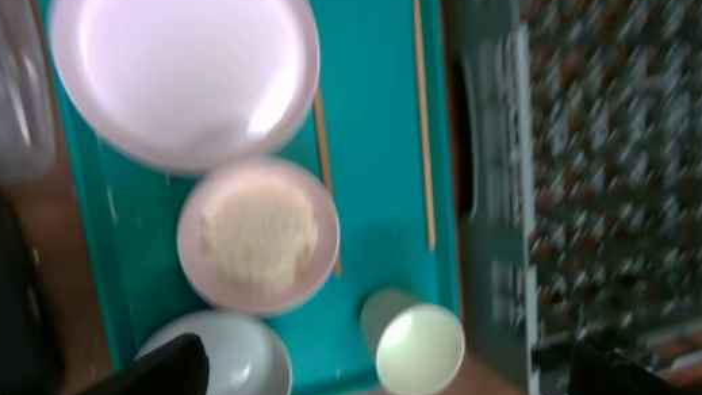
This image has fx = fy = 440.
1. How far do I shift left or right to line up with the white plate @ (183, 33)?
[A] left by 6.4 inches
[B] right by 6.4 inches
[A]
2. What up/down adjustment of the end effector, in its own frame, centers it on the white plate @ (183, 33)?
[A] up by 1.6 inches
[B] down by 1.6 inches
[A]
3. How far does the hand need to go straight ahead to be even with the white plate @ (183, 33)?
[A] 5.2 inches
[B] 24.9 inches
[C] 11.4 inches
[C]
